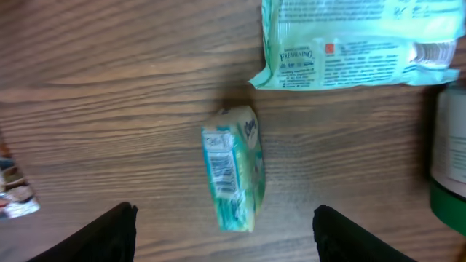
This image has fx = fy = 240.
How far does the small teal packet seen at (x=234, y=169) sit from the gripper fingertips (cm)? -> approx 4.8 cm
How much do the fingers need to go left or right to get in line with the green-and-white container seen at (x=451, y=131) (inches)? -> Roughly 4.9 in right.
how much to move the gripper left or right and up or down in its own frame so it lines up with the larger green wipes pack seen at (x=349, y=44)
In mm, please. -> Shift 69 mm right and 60 mm up.
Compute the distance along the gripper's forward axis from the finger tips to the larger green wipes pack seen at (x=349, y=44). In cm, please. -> Estimated 7.3 cm.
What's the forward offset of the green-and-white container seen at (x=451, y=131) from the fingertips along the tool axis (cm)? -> That'd be 4.9 cm.
